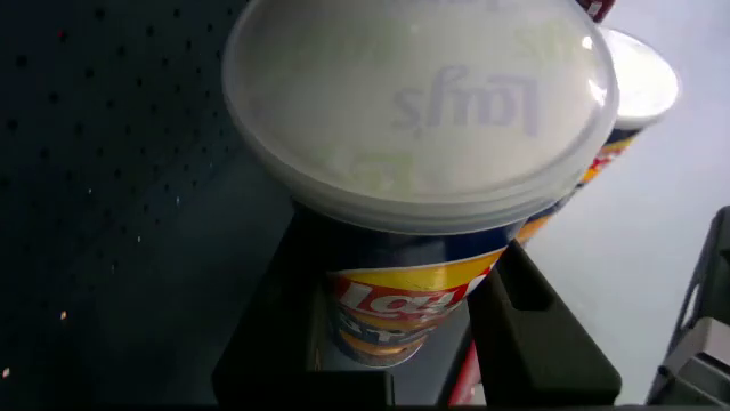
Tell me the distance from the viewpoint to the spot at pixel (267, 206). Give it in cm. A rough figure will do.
36 cm.
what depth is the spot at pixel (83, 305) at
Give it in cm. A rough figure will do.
30 cm.
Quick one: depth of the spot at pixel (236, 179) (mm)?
374 mm.
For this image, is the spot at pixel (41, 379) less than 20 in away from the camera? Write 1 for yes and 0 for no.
1
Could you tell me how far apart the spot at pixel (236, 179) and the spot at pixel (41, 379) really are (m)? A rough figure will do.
0.22 m.
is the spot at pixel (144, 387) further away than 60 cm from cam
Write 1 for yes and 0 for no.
0
